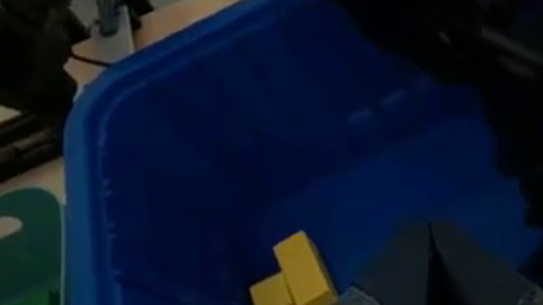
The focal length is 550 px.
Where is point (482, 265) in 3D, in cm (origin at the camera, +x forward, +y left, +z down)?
(7.8, -3.1, 1.7)

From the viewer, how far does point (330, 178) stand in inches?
19.83

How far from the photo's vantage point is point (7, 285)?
557mm

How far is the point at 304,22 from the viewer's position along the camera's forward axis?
383mm

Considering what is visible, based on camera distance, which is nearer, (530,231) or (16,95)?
(530,231)

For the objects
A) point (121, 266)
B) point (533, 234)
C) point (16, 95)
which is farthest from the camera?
point (16, 95)

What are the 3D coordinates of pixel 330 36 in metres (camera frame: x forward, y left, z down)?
(0.395, -0.043, -0.083)

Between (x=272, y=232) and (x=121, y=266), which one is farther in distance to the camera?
(x=272, y=232)

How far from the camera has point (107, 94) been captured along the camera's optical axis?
38.7 cm

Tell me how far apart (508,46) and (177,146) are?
0.873 feet

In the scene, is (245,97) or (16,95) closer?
(245,97)

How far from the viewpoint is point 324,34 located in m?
0.394

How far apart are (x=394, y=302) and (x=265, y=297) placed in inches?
15.30

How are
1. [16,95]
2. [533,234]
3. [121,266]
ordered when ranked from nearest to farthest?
1. [121,266]
2. [533,234]
3. [16,95]

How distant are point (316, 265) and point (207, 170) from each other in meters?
0.113

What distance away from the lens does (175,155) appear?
0.422m

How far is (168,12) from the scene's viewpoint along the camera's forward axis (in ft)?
2.502

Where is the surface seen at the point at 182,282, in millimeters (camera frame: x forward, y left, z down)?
(372, 55, 84)

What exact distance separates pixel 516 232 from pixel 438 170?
0.292 feet

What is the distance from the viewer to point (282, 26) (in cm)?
38.2

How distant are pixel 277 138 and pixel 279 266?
111 mm

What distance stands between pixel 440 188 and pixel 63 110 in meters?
0.417

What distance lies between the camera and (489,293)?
0.229 ft
